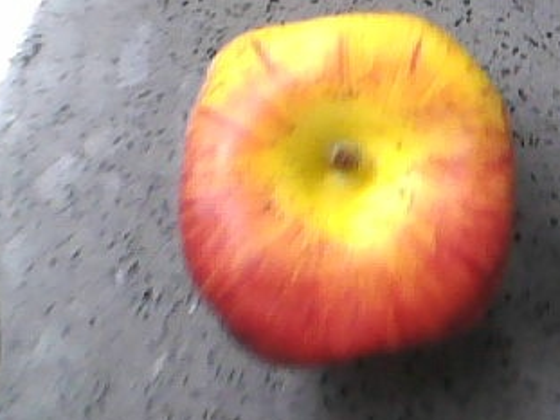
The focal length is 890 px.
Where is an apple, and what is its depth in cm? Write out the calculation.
Position in the image: (348, 195)
Opposite edges: (345, 15), (345, 359)
Size in pixels = 359 - 15 = 344 px
Real size ≈ 6.3 cm
Distance = focal length · real size / size in pixels = 890 · 6.3 / 344 = 16.3 cm
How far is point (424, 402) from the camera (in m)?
0.209
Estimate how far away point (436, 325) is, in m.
0.156
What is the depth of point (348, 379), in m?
0.210
